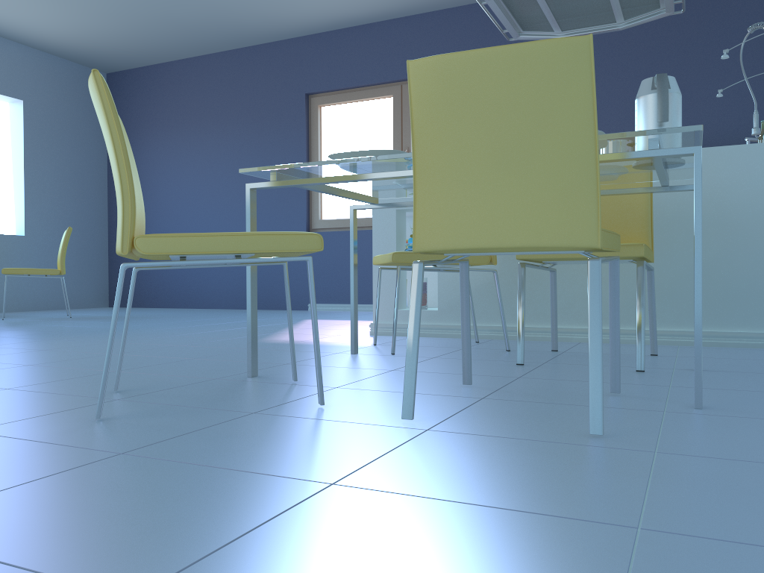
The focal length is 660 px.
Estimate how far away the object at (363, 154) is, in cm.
182.1
